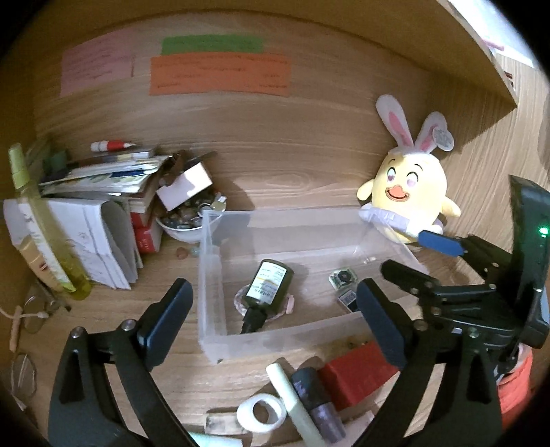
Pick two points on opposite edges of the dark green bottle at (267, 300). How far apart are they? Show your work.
Physical size: about 3.8 cm
Endpoints: (246, 291), (280, 306)
Size in the image = sqrt((280 - 246)^2 + (306 - 291)^2) = 37 px
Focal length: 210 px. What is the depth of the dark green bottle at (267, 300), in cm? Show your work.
Distance from the camera = focal length * physical size / size in the image = 210 * 3.8 / 37 = 21.6 cm
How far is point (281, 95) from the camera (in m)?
0.278
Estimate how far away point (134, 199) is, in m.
0.211
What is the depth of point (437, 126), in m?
0.286
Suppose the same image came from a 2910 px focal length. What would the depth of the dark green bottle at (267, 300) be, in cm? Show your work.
Distance from the camera = focal length * physical size / size in the image = 2910 * 3.8 / 37 = 298.9 cm
